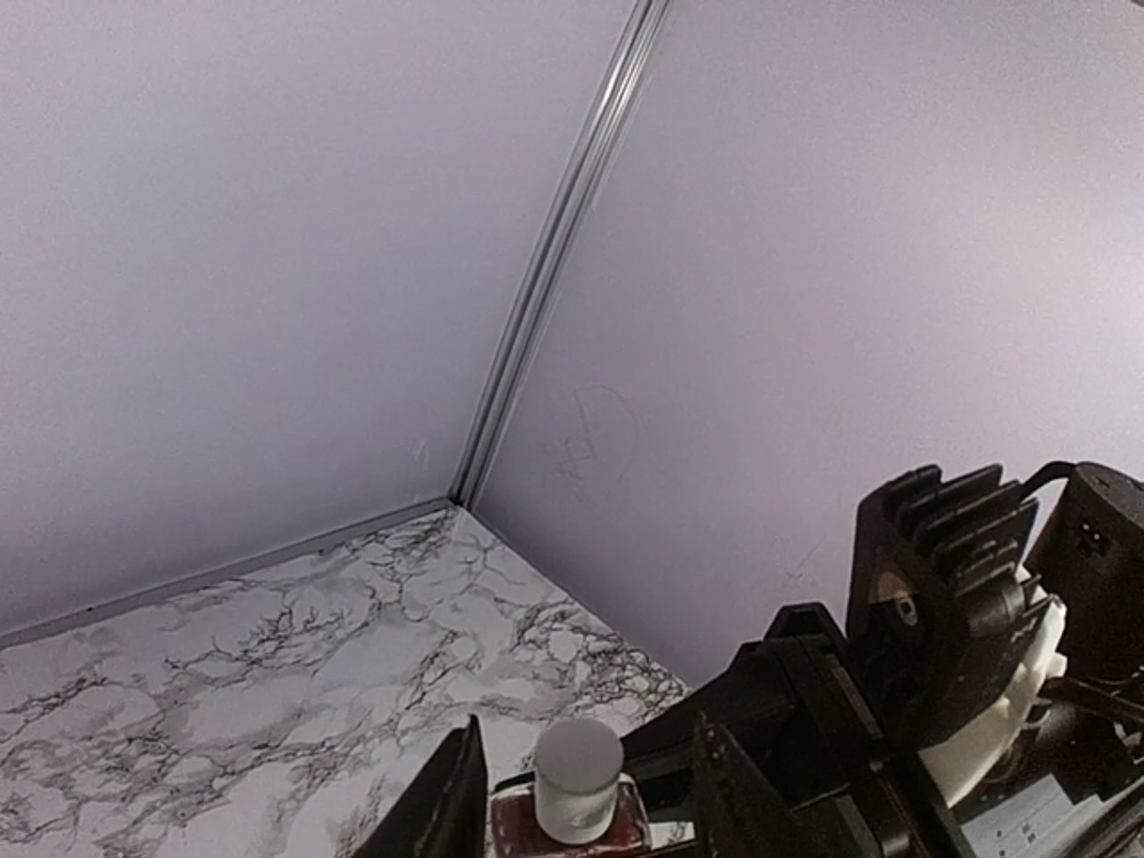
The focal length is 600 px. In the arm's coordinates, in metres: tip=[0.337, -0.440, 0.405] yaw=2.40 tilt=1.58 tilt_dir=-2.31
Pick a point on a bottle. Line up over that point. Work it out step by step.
Bottle: pixel (576, 774)
Where the gripper would land: (580, 766)
Gap right in the picture: about 0.000 m
Gap up in the picture: about -0.001 m
Picture right, in the arm's axes = (cos(yaw), sin(yaw)) = (cos(2.40), sin(2.40)) = (-0.737, 0.675)
Picture up, in the arm's axes = (-sin(yaw), cos(yaw)) = (-0.675, -0.737)
Move = gap right * picture right + gap up * picture up = 0.000 * (-0.737, 0.675) + (-0.001) * (-0.675, -0.737) = (0.001, 0.001) m
Target = tip + move = (0.337, -0.440) + (0.001, 0.001) = (0.338, -0.439) m
Length of the move = sqrt(0.001^2 + 0.001^2) = 0.001 m
Lined up to begin with (within 0.02 m)? 0.001 < 0.02, so yes
